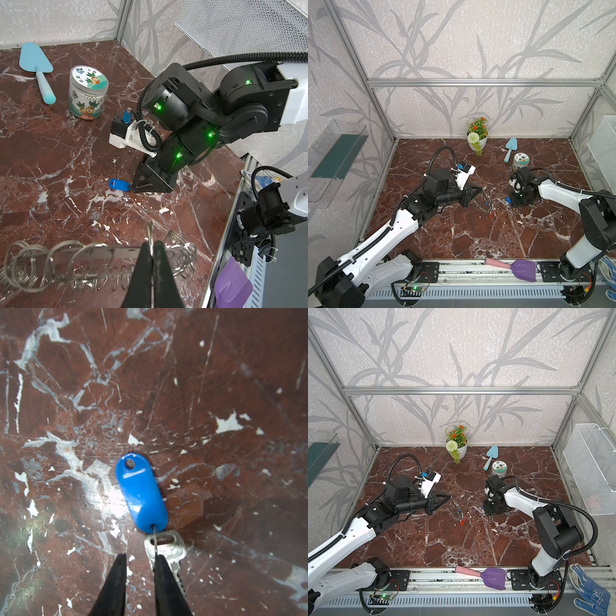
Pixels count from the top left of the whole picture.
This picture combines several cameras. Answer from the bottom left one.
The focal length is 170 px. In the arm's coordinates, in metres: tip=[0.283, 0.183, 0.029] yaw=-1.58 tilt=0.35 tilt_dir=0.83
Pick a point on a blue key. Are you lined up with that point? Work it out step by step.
Blue key: pixel (140, 491)
Spot straight below the gripper: (144, 538)
Error right in the image ≈ -0.001 m
Error up in the image ≈ 0.033 m
Image right, in the arm's axes = (cos(yaw), sin(yaw)) = (cos(-1.58), sin(-1.58)) = (-0.009, -1.000)
Image up, in the arm's axes = (-sin(yaw), cos(yaw)) = (1.000, -0.009)
Move = error right × image right + error up × image up = -0.001 × (-0.009, -1.000) + 0.033 × (1.000, -0.009) = (0.033, 0.001) m
Target = tip + move = (0.283, 0.183) + (0.033, 0.001) = (0.316, 0.184) m
Distance to move = √(0.033² + 0.001²) = 0.033 m
Lined up (within 0.02 m)? 0.033 ≥ 0.02, so no
